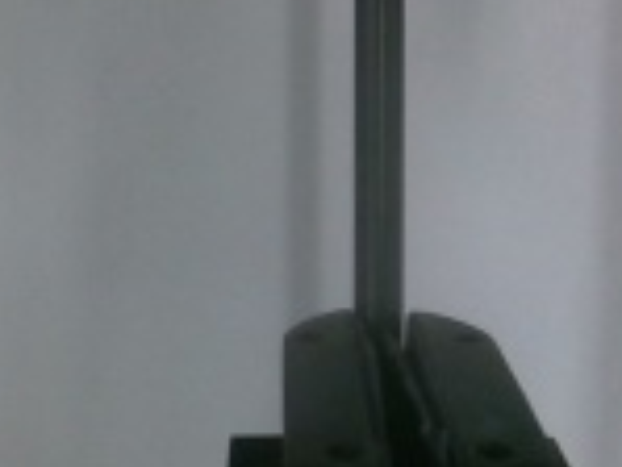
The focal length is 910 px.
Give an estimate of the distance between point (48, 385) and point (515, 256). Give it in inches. 4 inches.
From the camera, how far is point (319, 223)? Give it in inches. 7 inches.
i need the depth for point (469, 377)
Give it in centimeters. 9 centimeters.
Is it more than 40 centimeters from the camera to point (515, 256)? No.
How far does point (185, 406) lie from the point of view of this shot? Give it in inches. 7 inches.
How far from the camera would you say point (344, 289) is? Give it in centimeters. 17 centimeters.
